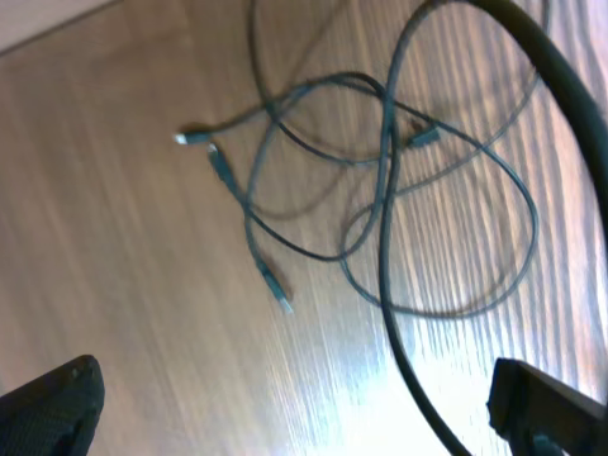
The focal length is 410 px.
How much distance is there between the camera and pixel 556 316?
0.992ft

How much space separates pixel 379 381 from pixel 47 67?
1.299ft

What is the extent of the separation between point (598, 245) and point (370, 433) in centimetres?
24.6

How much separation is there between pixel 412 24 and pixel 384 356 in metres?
0.256

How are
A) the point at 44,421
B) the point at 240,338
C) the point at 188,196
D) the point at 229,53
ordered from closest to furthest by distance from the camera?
the point at 44,421, the point at 229,53, the point at 188,196, the point at 240,338

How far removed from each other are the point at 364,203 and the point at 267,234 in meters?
0.085

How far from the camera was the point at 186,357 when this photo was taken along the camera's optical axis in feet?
1.333

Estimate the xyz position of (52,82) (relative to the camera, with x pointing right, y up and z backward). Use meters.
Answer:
(-0.219, 0.127, -0.354)

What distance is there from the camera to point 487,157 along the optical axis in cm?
28.3

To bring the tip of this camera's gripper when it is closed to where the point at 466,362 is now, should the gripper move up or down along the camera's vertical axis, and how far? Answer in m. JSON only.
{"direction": "down", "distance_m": 0.075}

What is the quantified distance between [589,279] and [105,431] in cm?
50.9

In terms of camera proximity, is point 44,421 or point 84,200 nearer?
point 44,421

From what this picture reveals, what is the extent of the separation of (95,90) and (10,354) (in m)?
0.337

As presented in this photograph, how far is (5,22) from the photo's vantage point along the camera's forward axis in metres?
0.316

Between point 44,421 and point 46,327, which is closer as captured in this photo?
point 44,421

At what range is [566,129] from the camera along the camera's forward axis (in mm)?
266

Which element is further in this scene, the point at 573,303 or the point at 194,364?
the point at 194,364

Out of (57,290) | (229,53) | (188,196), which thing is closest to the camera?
(229,53)

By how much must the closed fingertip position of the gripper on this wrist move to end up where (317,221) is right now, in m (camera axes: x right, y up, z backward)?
(0.011, 0.040, -0.234)

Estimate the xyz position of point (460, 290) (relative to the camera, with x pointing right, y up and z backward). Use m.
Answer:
(0.120, -0.048, -0.315)

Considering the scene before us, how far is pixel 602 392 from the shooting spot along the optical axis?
31.0cm

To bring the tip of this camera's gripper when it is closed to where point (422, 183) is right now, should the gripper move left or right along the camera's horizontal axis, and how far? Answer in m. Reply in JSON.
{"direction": "right", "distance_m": 0.087}

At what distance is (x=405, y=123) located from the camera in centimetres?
29.0

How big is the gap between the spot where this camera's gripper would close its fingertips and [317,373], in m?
0.293

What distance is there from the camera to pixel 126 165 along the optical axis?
359 millimetres

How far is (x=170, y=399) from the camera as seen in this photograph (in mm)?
429

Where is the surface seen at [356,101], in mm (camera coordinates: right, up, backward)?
(38, 90, -294)
